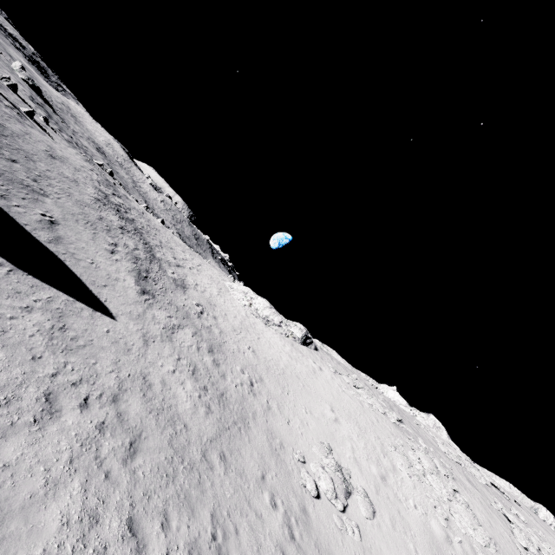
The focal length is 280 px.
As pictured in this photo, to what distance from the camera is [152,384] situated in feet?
38.9

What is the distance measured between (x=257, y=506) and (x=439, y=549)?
531 inches

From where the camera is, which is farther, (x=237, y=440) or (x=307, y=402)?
(x=307, y=402)

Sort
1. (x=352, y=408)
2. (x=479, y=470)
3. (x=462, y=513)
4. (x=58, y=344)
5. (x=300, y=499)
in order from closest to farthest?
(x=58, y=344) < (x=300, y=499) < (x=462, y=513) < (x=352, y=408) < (x=479, y=470)

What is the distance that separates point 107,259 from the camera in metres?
17.4

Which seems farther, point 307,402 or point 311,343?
point 311,343

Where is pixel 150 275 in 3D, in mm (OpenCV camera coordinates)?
(-9678, -165, 21141)

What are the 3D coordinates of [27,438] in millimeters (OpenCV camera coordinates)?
(-5952, 3827, 6602)

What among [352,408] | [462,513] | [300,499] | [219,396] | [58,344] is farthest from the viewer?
[352,408]

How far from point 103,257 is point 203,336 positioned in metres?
8.11

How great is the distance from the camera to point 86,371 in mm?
9578

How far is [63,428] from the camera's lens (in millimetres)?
7449

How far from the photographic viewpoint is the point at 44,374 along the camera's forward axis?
27.1ft

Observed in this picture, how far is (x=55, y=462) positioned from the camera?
261 inches

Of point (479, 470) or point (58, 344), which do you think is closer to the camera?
point (58, 344)

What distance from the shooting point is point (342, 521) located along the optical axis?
13297 mm

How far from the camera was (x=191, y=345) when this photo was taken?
685 inches

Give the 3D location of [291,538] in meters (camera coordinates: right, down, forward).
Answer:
(0.54, 9.88, 10.52)

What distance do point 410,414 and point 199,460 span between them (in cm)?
3782

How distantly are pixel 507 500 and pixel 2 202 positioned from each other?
159 feet

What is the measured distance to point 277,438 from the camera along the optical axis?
1564 centimetres

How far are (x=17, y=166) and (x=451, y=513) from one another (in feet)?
119

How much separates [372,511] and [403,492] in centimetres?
519
